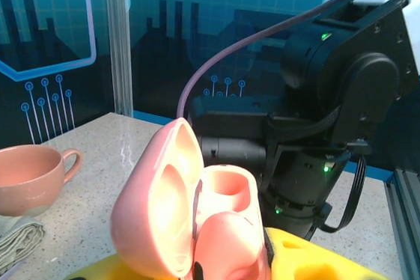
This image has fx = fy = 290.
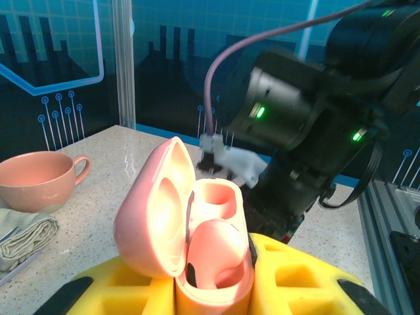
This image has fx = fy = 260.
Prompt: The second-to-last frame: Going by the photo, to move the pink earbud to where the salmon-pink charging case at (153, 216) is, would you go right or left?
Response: left

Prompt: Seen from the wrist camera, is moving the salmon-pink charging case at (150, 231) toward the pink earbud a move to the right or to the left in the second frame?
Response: right

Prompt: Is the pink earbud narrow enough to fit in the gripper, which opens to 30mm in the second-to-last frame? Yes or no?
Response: Yes

